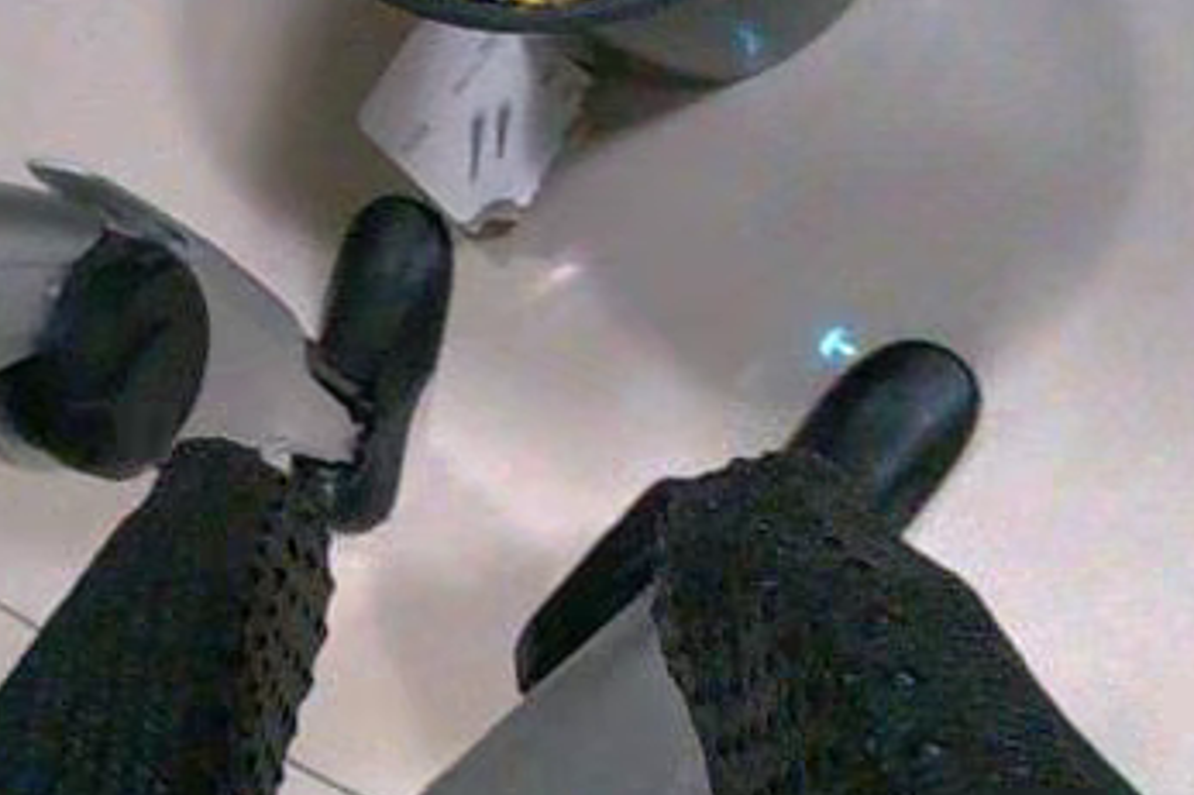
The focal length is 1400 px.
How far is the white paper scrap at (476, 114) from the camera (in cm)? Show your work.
Physical span ≈ 9.3 cm
Edge pixels: (394, 60), (552, 165)
Span in pixels = sqrt((552 - 394)^2 + (165 - 60)^2) = 190 px
Distance from the camera = focal length * physical span / span in pixels = 1400 * 9.3 / 190 = 68.5 cm
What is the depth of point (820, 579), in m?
0.079
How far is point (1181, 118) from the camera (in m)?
0.598
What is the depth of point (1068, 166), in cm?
61.4
